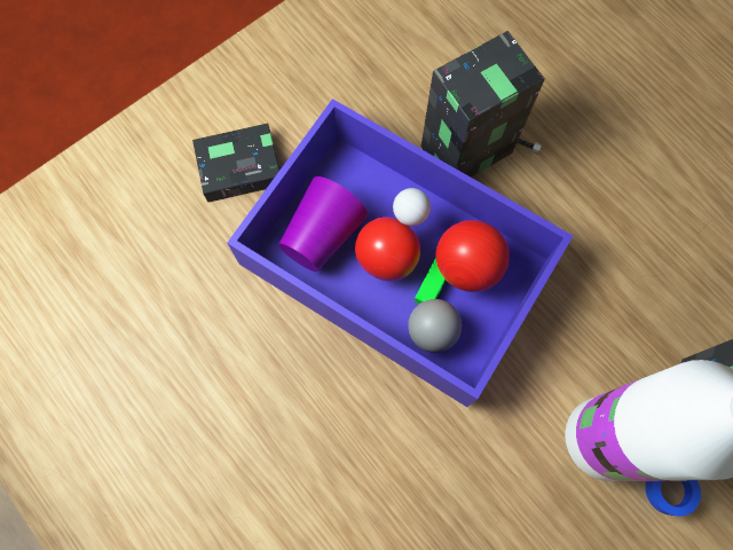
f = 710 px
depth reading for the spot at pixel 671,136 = 85.0 centimeters
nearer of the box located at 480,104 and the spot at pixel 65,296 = the box located at 480,104
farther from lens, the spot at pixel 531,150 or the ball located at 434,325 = the spot at pixel 531,150
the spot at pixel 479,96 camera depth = 68.2 centimeters
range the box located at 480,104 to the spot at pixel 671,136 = 31.0 centimeters
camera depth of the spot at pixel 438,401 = 76.0 centimeters
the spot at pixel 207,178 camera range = 80.5 centimeters
